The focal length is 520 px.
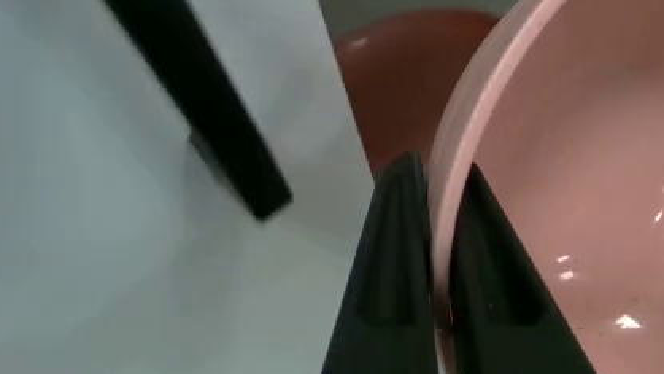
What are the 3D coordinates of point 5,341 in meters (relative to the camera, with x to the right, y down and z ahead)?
(-0.081, 0.039, 0.138)

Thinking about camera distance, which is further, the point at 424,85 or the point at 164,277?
the point at 424,85

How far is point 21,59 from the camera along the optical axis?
109mm

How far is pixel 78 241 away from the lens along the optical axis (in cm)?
13.6

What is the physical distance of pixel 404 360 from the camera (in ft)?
0.239

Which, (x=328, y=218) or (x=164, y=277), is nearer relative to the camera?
(x=164, y=277)

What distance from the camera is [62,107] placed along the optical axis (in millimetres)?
118

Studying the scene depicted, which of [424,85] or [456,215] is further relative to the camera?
[424,85]

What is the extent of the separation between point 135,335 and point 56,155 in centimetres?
6.6

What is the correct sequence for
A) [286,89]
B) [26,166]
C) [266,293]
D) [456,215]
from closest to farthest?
[456,215] < [26,166] < [286,89] < [266,293]

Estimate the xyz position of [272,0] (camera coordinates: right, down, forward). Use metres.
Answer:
(-0.015, -0.047, 0.135)

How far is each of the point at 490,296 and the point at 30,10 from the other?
3.95 inches

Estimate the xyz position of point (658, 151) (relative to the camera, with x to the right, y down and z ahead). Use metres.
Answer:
(0.104, -0.011, 0.153)

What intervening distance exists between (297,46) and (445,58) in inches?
10.63

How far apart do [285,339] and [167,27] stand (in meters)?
0.144

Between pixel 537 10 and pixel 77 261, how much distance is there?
123 millimetres

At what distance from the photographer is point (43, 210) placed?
0.416 ft

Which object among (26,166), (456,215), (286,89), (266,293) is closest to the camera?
(456,215)

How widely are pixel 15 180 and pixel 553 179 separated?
0.465 ft

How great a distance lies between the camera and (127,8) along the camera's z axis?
0.100 m

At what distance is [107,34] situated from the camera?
0.116 m

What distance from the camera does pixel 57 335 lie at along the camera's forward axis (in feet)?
0.479

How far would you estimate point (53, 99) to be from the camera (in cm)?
11.6
